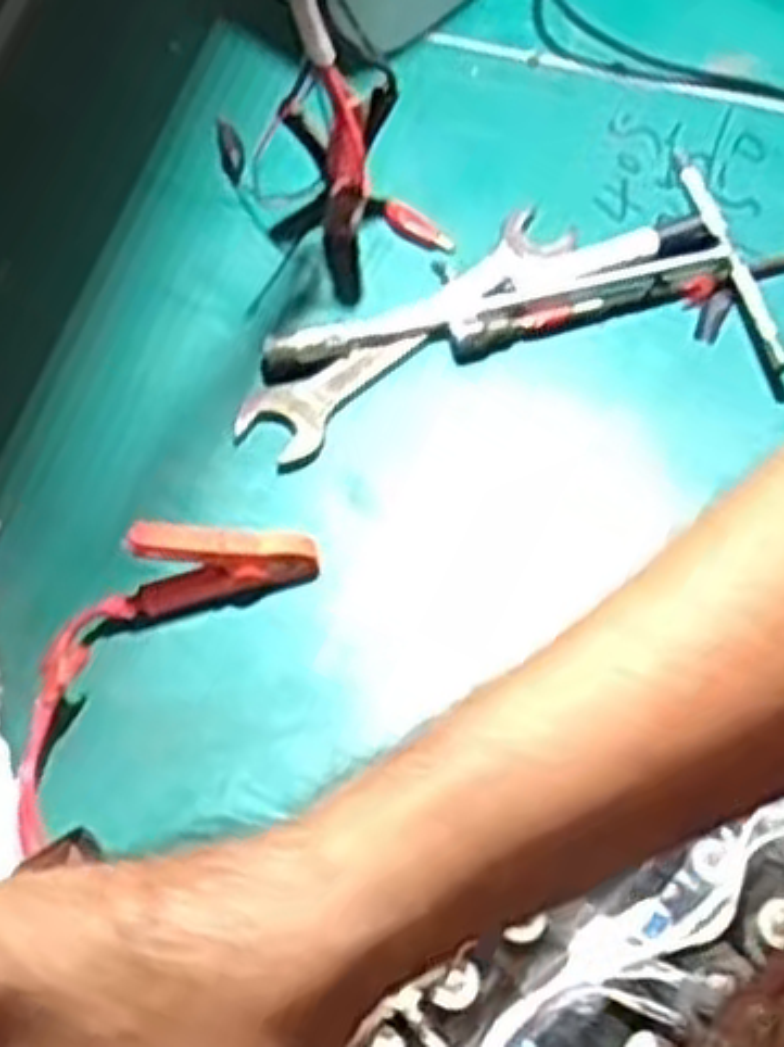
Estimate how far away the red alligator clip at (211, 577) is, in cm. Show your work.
Edge pixels: (127, 549), (318, 549)
Real size ≈ 9.9 cm
Apparent size = 318 − 127 = 191 px
Focal length ≈ 1490 px
Distance = focal length × real size ÷ apparent size = 1490 × 9.9 ÷ 191 = 77.2 cm
